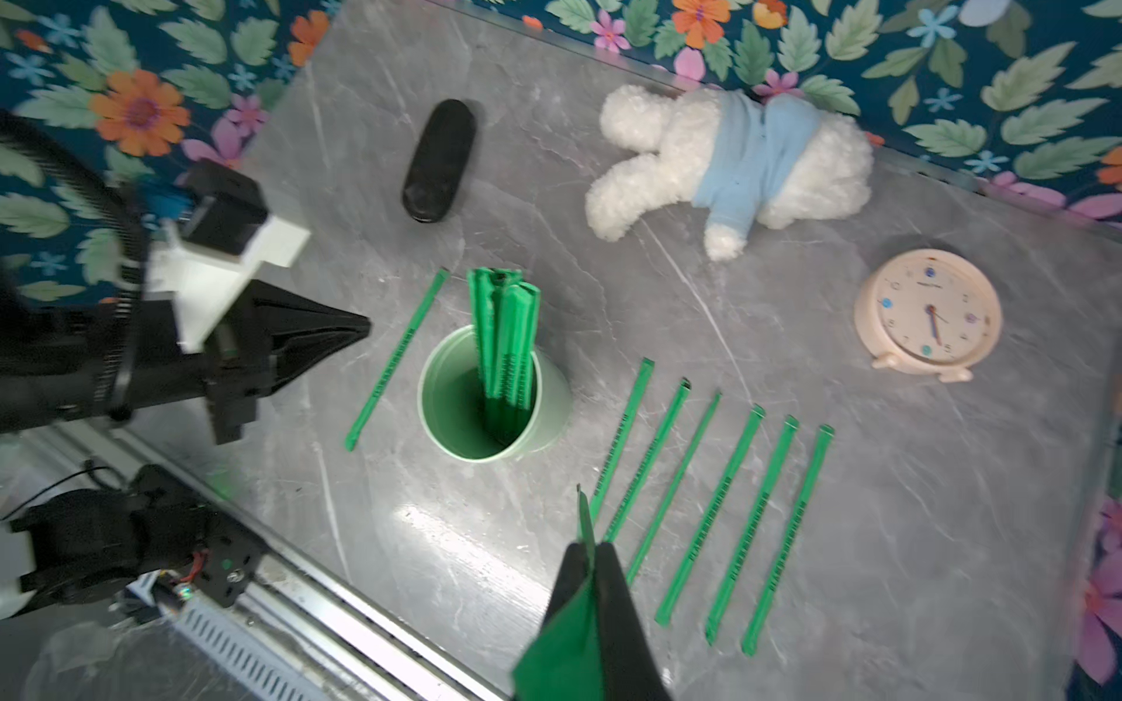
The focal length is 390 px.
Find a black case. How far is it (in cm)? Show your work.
Location: (439, 161)
Edge pixels: (417, 220), (461, 101)
Size in pixels = sqrt((461 - 417)^2 + (220 - 101)^2) = 127 px
Real size ≈ 16.8 cm
Depth = focal length * real size / size in pixels = 390 * 16.8 / 127 = 51.6 cm
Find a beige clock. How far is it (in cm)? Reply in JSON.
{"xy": [930, 316], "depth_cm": 41.3}
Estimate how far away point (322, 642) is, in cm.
43.4
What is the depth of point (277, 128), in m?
0.59
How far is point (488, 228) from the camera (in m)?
0.52
